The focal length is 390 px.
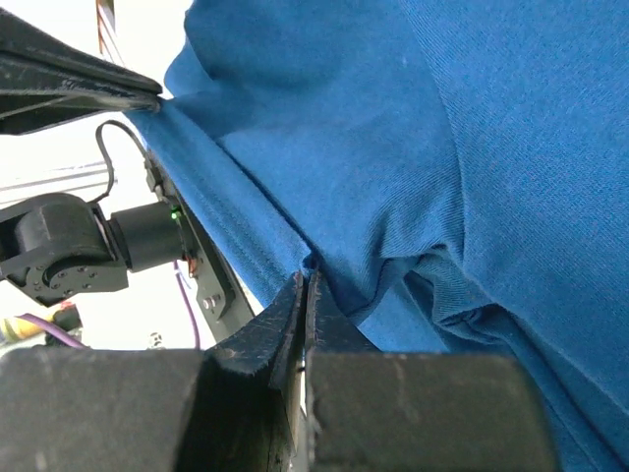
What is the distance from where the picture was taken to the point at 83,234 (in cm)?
31.6

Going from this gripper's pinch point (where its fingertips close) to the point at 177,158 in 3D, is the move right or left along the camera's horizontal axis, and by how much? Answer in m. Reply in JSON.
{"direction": "left", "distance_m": 0.068}

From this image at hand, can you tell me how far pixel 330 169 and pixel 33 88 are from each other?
13.1 centimetres

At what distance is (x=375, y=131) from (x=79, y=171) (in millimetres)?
662

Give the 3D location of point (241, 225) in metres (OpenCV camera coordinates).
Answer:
(-0.035, -0.004, 0.168)

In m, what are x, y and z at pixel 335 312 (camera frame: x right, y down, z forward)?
(0.004, 0.021, 0.102)

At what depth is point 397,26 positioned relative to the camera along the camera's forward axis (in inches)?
5.23

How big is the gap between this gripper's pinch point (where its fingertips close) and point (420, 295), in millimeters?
44

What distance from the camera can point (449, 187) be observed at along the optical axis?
0.120m

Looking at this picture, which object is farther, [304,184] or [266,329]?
[304,184]

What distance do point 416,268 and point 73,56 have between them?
17.3 cm

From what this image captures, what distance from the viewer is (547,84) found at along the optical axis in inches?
3.92

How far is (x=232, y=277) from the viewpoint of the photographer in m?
0.350

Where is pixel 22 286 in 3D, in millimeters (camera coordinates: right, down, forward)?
(-234, 41, 297)

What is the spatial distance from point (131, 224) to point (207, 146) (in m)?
0.208

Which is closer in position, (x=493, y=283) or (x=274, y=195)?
(x=493, y=283)

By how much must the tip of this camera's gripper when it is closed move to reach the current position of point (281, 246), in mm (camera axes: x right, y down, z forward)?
(-11, -14, 6)

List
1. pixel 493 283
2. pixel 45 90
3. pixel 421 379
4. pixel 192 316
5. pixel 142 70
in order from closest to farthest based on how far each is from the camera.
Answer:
pixel 421 379 → pixel 493 283 → pixel 45 90 → pixel 142 70 → pixel 192 316

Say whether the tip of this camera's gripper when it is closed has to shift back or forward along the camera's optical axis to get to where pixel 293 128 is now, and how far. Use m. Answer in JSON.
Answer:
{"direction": "forward", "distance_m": 0.019}

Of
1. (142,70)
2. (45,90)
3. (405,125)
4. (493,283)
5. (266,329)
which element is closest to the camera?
(266,329)

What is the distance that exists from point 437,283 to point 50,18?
21.41 inches

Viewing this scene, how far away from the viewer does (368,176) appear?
13.6 centimetres

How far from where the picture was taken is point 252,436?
5.6 centimetres

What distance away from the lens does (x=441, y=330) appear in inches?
5.70

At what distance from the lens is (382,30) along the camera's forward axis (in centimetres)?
13.8

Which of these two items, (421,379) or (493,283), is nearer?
(421,379)
